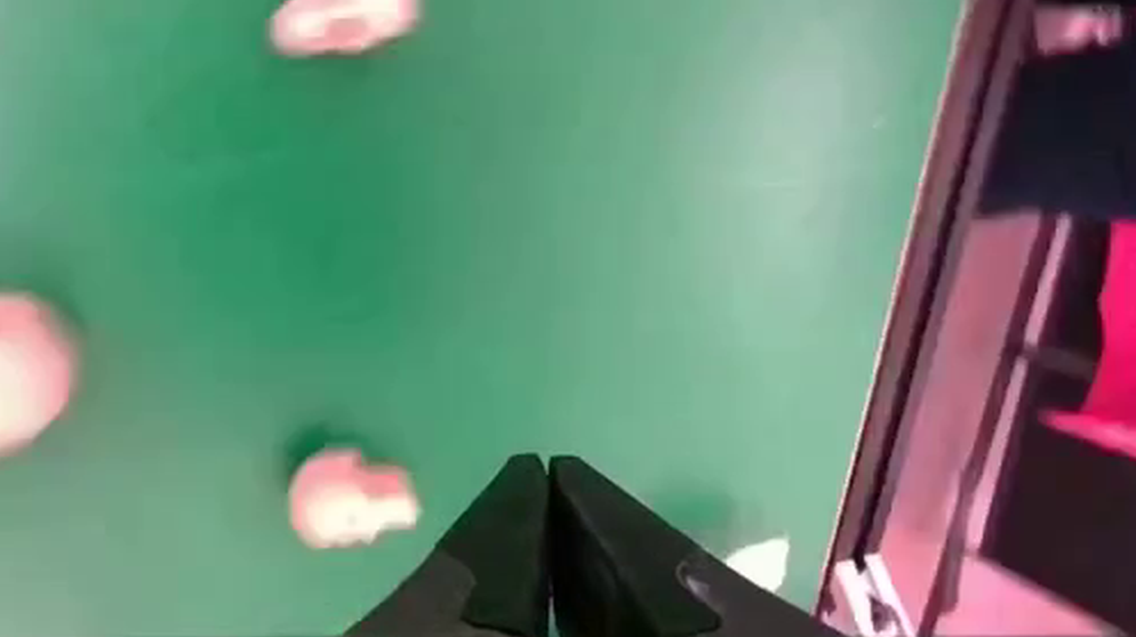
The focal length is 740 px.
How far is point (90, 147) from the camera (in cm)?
10.6
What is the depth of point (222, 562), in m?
0.132
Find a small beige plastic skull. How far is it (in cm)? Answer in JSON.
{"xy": [350, 501], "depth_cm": 13.6}
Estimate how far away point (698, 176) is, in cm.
15.9
